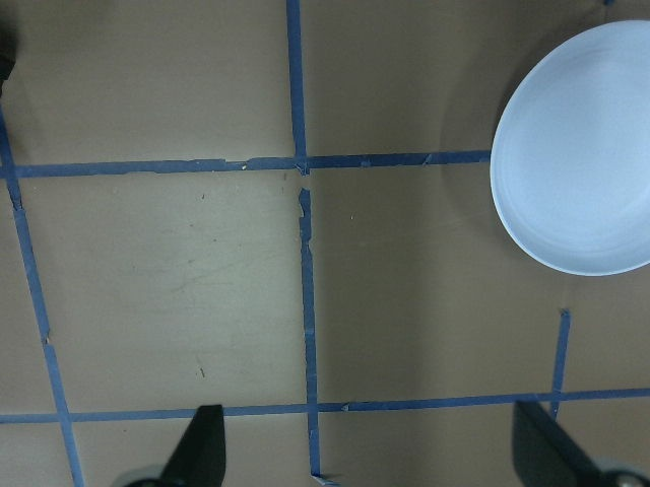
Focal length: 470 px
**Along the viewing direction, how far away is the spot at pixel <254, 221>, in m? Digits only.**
0.407

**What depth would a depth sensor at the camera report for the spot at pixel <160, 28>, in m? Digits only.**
0.359

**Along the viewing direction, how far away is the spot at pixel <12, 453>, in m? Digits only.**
0.469

